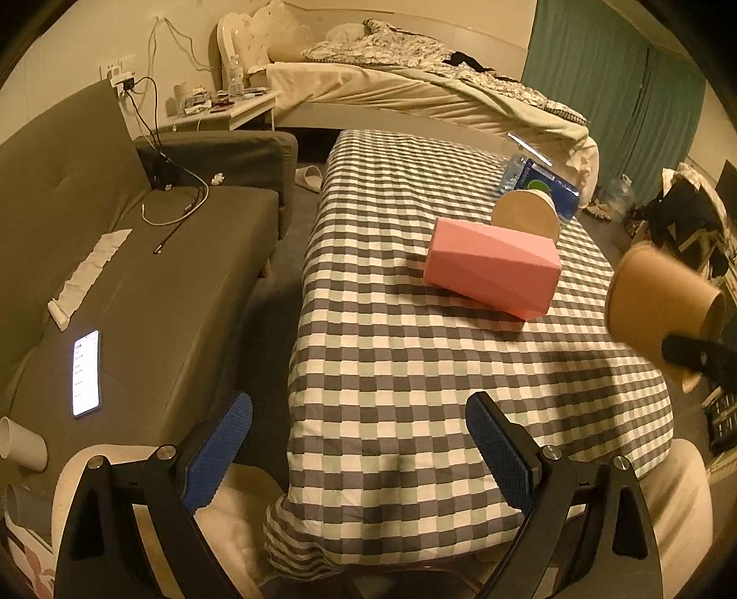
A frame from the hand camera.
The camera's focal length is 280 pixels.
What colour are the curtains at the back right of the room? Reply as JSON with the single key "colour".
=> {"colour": "teal"}
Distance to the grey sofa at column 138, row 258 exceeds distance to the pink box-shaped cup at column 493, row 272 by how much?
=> The grey sofa at column 138, row 258 is farther from the camera than the pink box-shaped cup at column 493, row 272 by 12.1 inches.
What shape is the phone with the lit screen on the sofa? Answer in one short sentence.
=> It is a flat rectangle with rounded corners.
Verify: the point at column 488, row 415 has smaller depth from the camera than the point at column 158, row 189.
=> yes
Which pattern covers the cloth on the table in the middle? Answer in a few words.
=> A checked gingham pattern
